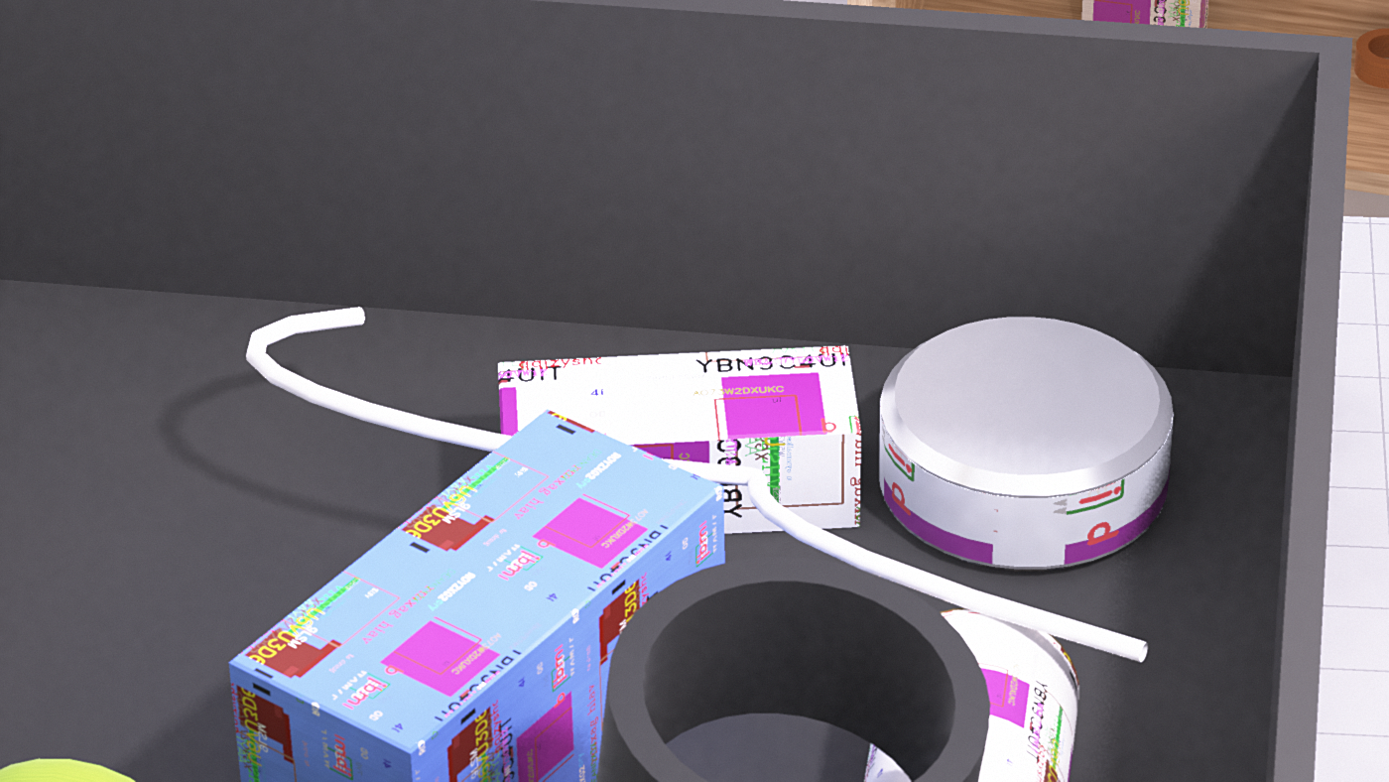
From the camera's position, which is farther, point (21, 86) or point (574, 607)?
point (21, 86)

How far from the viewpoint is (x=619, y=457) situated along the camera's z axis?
119.1 cm

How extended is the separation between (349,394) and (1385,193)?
5.605 feet

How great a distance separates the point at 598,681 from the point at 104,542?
189 millimetres

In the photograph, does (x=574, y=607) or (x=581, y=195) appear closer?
(x=574, y=607)

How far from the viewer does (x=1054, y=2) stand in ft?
10.198

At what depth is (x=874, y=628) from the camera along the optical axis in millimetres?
1086

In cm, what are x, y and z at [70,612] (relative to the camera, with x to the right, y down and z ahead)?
(-17.9, 6.4, 125.1)

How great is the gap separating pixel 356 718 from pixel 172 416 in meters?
0.243

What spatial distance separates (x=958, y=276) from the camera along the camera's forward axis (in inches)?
52.29

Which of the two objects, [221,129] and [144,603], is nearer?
[144,603]

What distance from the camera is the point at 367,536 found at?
1.277 metres

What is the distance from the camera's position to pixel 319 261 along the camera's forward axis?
4.464 feet

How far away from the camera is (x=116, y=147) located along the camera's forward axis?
134.6 centimetres

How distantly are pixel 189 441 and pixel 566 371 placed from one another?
12.2cm

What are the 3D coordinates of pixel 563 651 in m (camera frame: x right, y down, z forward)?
(-0.034, 0.068, 1.141)

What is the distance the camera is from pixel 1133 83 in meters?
1.278

